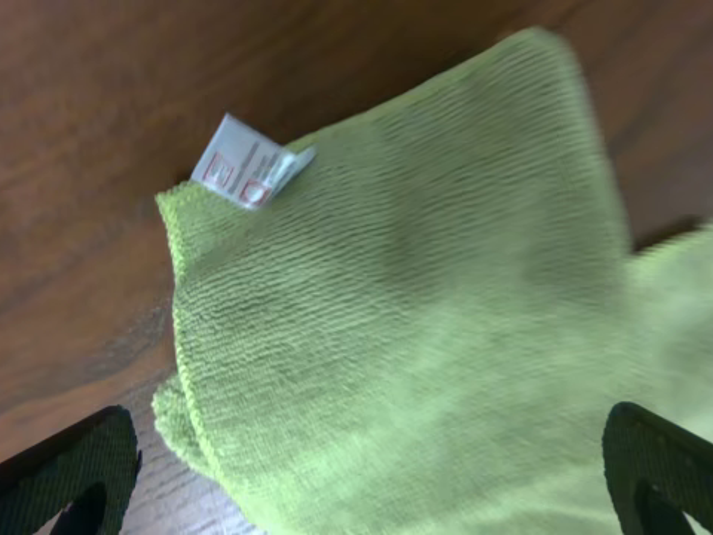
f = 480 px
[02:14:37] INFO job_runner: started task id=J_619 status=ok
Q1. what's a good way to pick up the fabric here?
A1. pinch a raised fold or a loose edge and lift slowly, since it's soft and will droop.

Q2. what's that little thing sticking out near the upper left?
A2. it's a small white label with some red and dark printing on it.

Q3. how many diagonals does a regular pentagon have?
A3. a regular pentagon has five diagonals.

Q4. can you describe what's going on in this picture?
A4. a soft light green cloth is lying on a dark brown wood-grain surface, with a small printed white label at its edge. two dark gripper fingers poke in from the bottom corners, and the right side of the view is rather blurry.

Q5. In gripper-forward terms, how far away is the small white tag at 245,161 from the tips in mm?
A5. 68 mm

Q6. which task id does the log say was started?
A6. J_619

